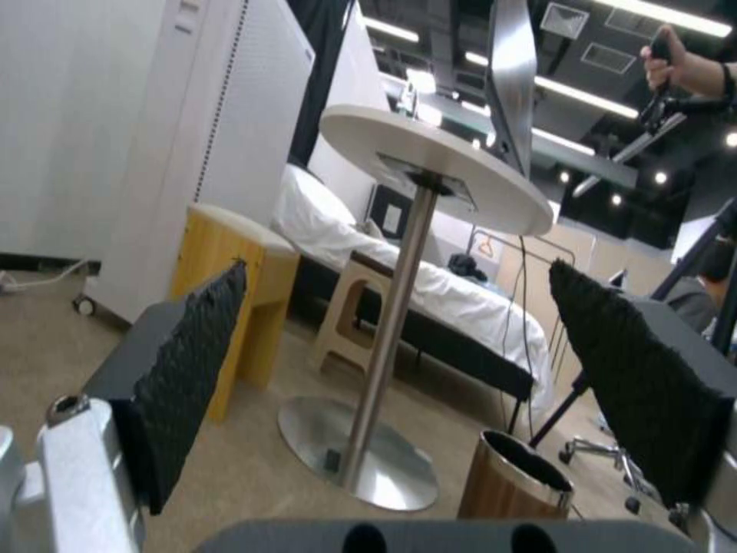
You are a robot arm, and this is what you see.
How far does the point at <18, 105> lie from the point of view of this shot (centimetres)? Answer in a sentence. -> The scene depth at the point at <18, 105> is 122 centimeters.
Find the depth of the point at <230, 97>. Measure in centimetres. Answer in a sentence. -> The camera is separated from the point at <230, 97> by 119 centimeters.
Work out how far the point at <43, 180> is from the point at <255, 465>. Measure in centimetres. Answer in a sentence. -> The actual distance between the point at <43, 180> and the point at <255, 465> is close to 118 centimeters.
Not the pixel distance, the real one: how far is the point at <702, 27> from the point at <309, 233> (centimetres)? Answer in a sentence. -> The distance of the point at <702, 27> from the point at <309, 233> is about 480 centimeters.
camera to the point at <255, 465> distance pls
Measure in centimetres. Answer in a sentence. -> The point at <255, 465> appears at a camera distance of 91 centimeters.
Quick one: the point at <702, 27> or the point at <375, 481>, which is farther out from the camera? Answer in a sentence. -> Ranking the point at <375, 481> and the point at <702, 27> by depth, the farther comes out as the point at <702, 27>.
